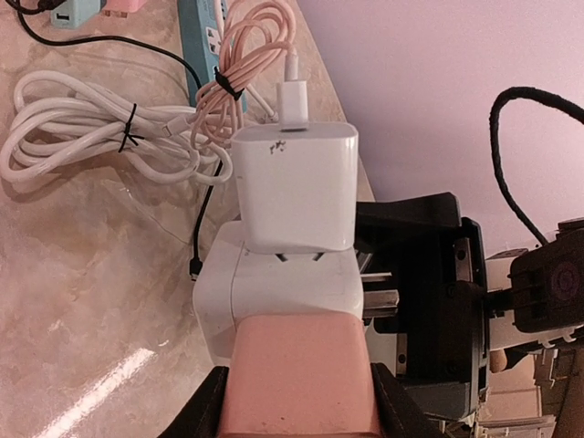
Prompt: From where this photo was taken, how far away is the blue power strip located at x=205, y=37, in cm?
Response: 28 cm

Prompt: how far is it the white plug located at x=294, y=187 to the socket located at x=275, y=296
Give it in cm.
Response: 3 cm

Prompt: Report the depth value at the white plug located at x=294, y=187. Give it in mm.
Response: 102 mm

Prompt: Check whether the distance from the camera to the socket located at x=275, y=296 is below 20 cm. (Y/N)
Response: Y

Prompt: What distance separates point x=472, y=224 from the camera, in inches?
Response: 6 in

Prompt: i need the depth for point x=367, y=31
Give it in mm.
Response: 589 mm

